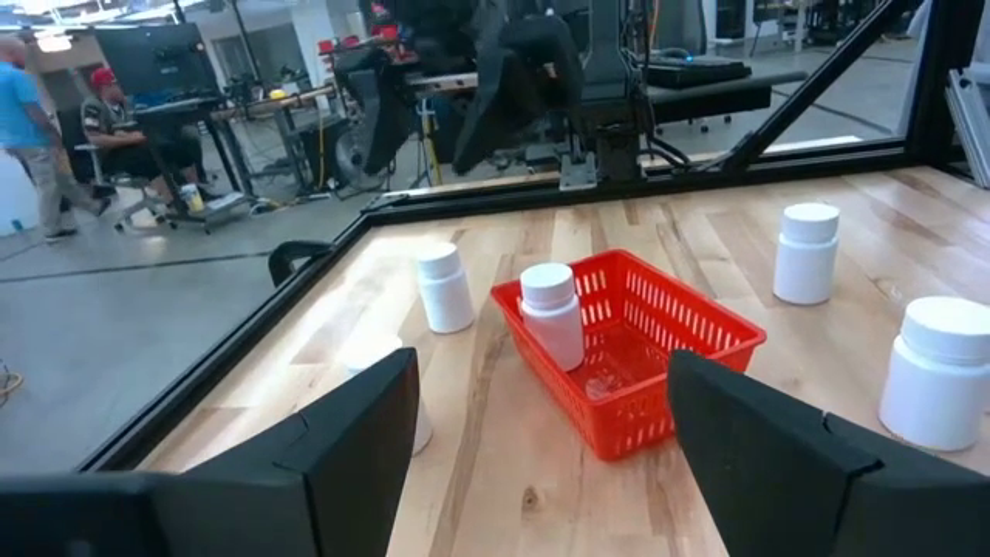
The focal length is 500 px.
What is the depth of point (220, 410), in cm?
38.6
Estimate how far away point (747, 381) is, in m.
0.09
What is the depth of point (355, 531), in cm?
7.2
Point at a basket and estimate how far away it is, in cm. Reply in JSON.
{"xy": [652, 317], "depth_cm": 36.3}
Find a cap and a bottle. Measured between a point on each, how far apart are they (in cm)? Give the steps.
Cap: at (947, 322), depth ≈ 23.2 cm
Bottle: at (551, 308), depth ≈ 33.1 cm
Offset across the image ≈ 17.5 cm
Depth offset = 33.1 - 23.2 = 9.9 cm
Total distance = sqrt(offset across the image^2 + depth offset^2) = sqrt(17.5^2 + 9.9^2) = 20.1 cm
